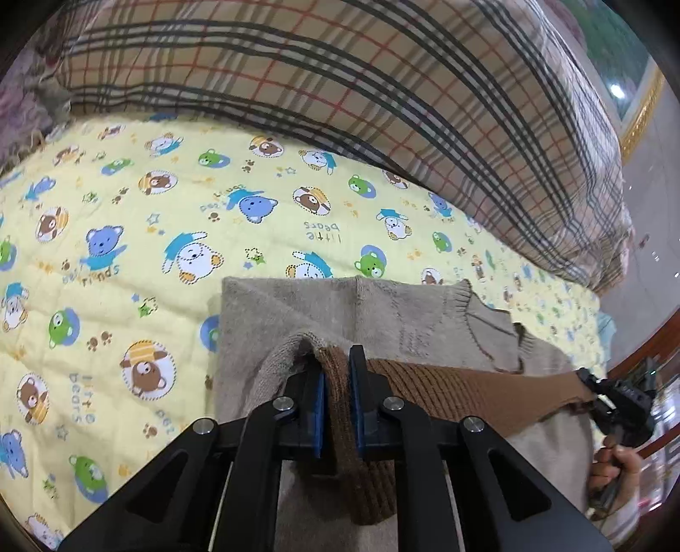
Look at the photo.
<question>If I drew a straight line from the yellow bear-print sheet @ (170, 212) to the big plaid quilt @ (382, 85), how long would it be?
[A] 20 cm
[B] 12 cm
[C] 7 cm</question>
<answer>A</answer>
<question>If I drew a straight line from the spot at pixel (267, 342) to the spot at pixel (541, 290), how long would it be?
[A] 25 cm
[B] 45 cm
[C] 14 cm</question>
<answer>B</answer>
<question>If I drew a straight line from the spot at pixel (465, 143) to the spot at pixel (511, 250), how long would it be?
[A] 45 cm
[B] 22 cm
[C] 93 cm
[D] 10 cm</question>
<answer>B</answer>
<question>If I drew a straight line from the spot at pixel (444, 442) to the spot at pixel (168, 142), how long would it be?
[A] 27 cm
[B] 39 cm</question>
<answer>A</answer>
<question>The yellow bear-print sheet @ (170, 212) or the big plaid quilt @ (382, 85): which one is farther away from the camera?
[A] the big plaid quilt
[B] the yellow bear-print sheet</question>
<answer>A</answer>
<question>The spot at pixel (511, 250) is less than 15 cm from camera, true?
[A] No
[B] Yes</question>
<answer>A</answer>
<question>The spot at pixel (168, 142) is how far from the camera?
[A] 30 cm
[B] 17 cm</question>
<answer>B</answer>
